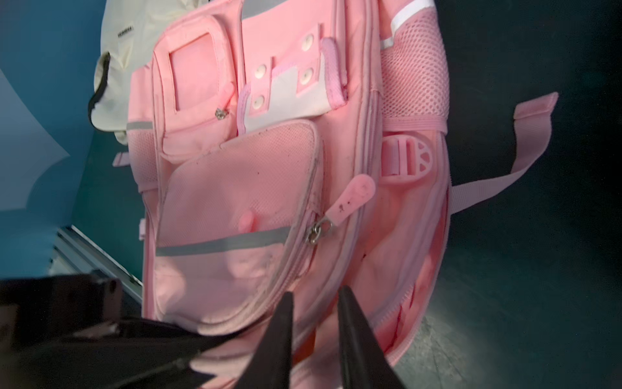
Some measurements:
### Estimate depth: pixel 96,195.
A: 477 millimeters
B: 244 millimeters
A

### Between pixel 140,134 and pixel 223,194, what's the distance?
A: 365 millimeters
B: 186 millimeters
B

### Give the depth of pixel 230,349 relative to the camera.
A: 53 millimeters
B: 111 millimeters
B

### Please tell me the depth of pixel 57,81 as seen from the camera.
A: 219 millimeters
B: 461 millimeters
B

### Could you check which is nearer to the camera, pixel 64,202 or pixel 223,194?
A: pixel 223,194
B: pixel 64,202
A

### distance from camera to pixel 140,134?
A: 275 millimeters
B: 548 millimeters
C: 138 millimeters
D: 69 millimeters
A

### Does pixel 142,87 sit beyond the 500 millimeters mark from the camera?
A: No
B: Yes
A

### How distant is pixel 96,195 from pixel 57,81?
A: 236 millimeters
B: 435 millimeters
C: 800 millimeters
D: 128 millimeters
A

